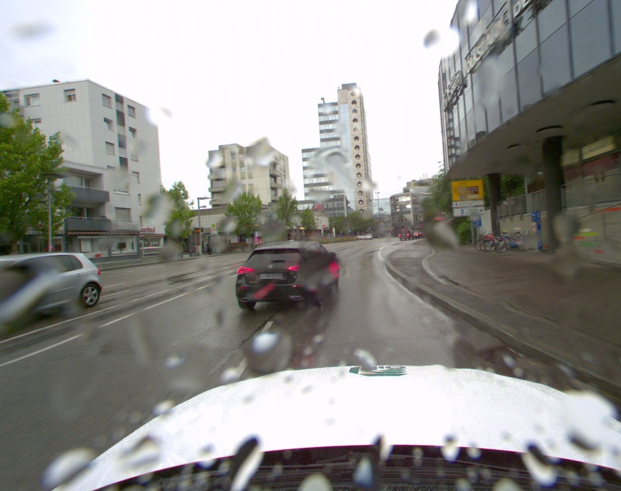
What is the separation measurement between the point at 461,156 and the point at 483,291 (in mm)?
11594

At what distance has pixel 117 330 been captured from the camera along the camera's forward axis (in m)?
7.28

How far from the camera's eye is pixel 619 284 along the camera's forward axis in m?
5.88

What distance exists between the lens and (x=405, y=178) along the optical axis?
27.0 m

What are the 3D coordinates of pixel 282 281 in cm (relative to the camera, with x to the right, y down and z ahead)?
(-44, 66, 670)

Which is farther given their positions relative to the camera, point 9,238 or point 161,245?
point 161,245

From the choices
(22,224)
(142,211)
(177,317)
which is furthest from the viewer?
(142,211)

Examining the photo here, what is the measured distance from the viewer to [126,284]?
15.5 m

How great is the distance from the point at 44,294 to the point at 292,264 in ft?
19.2

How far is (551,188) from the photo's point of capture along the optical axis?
13.3m

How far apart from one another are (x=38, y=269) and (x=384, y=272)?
31.5 feet

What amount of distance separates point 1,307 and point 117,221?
110 ft

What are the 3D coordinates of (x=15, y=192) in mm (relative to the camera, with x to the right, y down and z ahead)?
(-16207, -3034, 22940)

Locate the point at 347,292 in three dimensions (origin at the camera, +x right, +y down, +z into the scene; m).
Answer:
(1.05, 1.21, 9.01)

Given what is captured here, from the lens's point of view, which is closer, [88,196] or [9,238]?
[9,238]

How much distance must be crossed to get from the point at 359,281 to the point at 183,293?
531cm

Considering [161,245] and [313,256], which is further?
[161,245]

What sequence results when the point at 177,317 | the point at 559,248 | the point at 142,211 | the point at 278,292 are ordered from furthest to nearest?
the point at 142,211 → the point at 559,248 → the point at 177,317 → the point at 278,292

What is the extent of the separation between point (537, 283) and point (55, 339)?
9.55 metres

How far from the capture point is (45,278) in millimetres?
9056

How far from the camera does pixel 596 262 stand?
29.4ft

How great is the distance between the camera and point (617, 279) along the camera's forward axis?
6.42m

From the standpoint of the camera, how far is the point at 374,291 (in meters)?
8.93
